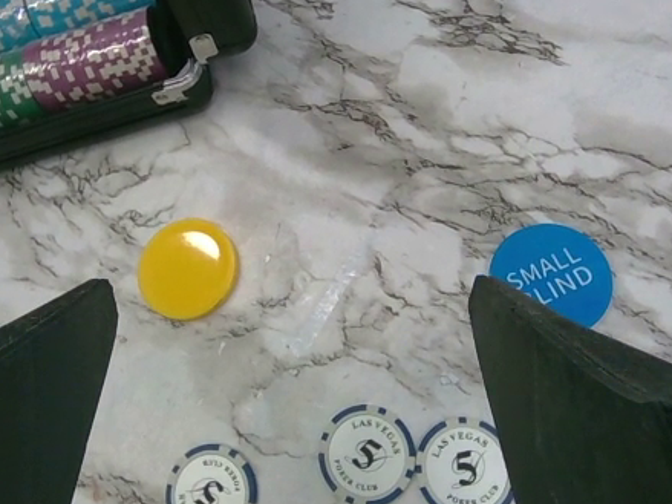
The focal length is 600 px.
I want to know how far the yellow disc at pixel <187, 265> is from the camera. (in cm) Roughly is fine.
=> Roughly 29 cm.
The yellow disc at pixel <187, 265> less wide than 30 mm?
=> No.
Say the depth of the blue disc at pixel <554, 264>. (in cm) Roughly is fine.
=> Roughly 26 cm.
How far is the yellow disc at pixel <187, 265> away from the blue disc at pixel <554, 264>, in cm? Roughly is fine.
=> Roughly 17 cm.
